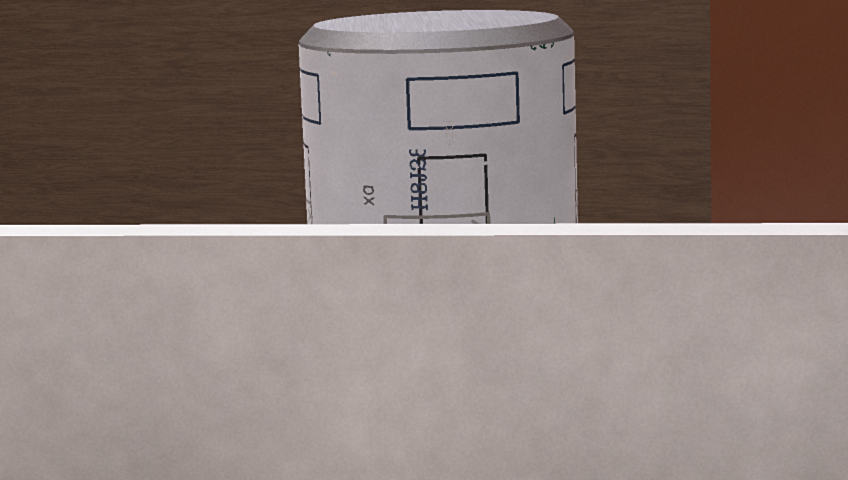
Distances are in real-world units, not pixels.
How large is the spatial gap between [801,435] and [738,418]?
1.3 centimetres

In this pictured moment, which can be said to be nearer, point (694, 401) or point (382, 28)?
point (694, 401)

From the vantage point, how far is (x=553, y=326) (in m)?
0.396

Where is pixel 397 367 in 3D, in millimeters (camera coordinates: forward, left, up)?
(404, 6, -27)

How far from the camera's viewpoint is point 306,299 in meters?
0.405

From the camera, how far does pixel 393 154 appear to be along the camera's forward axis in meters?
0.479

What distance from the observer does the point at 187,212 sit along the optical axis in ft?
11.677

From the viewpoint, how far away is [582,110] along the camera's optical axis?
3.325 meters

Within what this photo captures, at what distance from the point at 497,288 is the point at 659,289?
3.4cm

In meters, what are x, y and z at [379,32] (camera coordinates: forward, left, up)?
(0.479, 0.011, 0.053)

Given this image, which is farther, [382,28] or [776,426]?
[382,28]

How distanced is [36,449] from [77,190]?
3241 mm

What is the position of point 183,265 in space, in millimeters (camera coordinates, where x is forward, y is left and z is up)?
(408, 52, -6)

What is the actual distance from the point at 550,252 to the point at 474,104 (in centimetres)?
9.1

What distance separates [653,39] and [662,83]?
0.256ft

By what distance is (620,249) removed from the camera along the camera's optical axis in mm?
391

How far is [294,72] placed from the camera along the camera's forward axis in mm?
3449

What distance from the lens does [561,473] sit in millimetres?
403

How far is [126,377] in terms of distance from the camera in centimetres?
41.5

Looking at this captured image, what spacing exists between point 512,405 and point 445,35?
0.374 feet

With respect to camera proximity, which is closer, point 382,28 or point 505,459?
point 505,459
